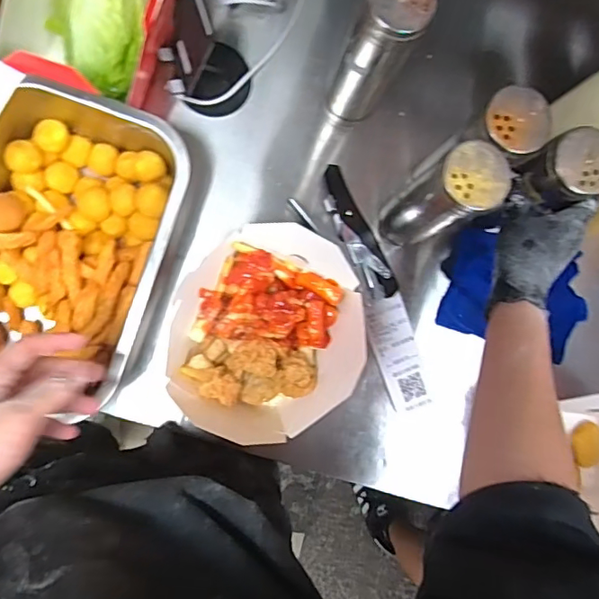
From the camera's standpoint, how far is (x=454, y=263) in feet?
2.171

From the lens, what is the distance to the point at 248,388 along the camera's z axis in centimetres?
57.9

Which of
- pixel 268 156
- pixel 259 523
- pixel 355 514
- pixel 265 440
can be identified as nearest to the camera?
pixel 259 523

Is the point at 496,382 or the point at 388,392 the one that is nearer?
the point at 496,382

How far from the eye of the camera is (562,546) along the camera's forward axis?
0.330 metres

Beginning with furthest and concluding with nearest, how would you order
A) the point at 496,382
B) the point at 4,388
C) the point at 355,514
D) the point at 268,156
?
the point at 355,514 → the point at 268,156 → the point at 496,382 → the point at 4,388

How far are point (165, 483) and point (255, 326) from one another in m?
0.201

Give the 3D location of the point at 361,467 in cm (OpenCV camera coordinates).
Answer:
(7.3, 20.0, 62.7)

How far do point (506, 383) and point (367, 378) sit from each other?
0.217m

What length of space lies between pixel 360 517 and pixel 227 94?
1.163 m

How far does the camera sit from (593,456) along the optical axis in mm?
662

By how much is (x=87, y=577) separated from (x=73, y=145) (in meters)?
0.447

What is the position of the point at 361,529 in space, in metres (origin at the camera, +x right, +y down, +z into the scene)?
(0.165, 0.616, 1.411)

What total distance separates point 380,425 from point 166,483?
0.297m

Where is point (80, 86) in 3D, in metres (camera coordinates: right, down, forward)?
(-0.213, -0.207, 0.513)

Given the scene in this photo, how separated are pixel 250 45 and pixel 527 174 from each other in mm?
431

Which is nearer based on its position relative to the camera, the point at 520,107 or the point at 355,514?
the point at 520,107

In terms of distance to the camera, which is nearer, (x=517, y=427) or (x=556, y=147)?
(x=517, y=427)

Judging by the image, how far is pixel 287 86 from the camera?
1.083 m

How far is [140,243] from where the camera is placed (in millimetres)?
571

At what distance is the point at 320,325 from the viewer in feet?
1.888

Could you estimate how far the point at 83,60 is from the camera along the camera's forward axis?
1.819ft

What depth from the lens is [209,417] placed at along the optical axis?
1.663 ft
